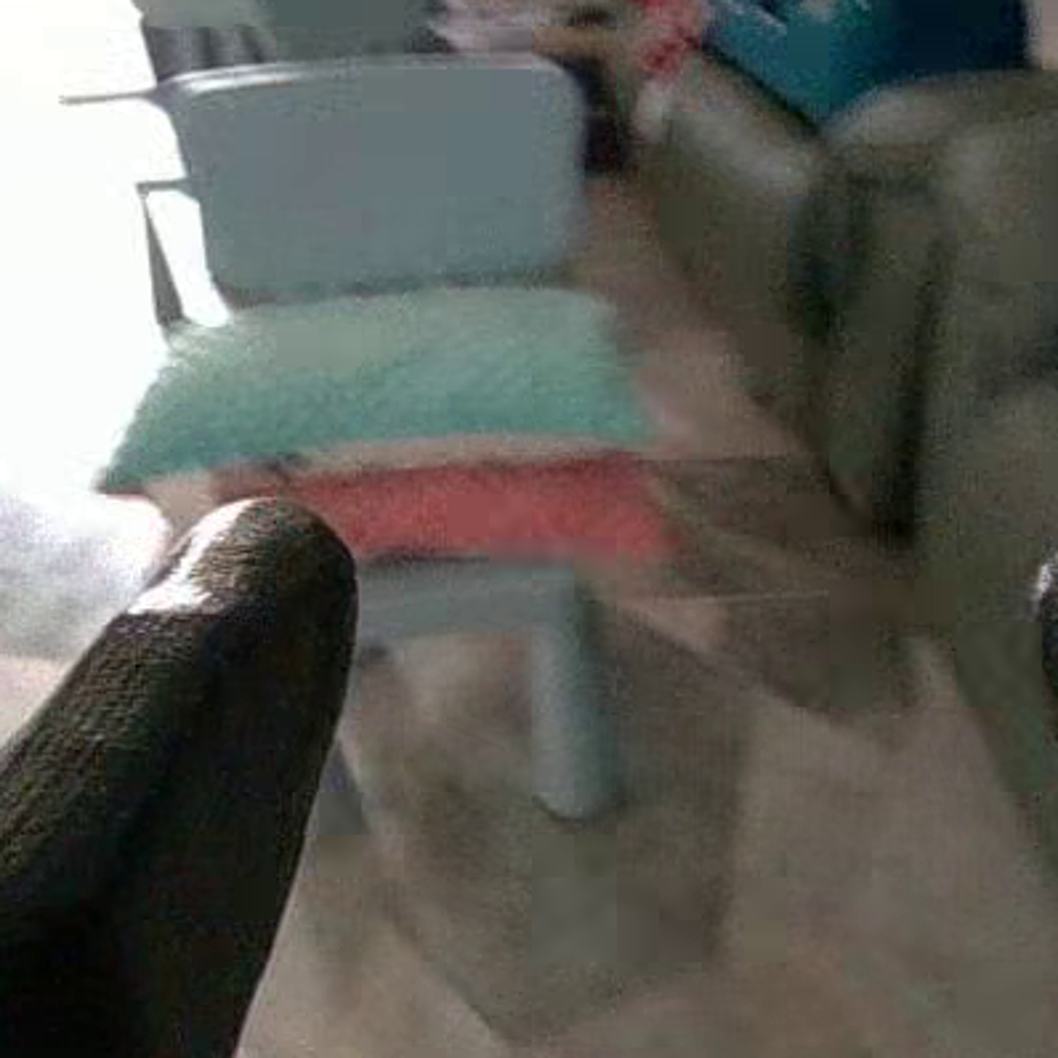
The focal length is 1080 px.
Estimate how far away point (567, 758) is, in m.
1.060
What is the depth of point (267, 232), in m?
1.012
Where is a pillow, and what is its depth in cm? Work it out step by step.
Location: (466, 368)
Opposite edges: (138, 402), (623, 363)
Apparent size = √((623 - 138)² + (402 - 363)²) = 487 px
Physical size ≈ 40.7 cm
Depth = focal length · physical size / apparent size = 1080 · 40.7 / 487 = 90.3 cm
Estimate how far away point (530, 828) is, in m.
1.095
